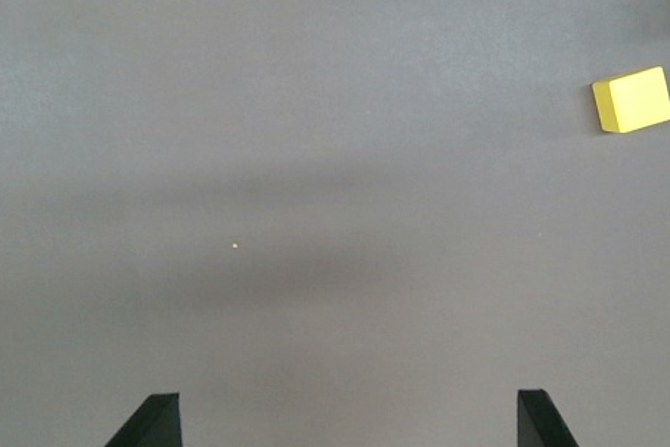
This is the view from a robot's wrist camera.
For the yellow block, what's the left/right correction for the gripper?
The lateral shift required before the jaws line up with the yellow block is 9.4 inches to the right.
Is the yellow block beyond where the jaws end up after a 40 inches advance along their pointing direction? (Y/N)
N
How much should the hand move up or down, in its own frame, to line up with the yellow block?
In the eye-in-hand camera, the up/down gap between the gripper's aim and the yellow block is 4.0 inches up.
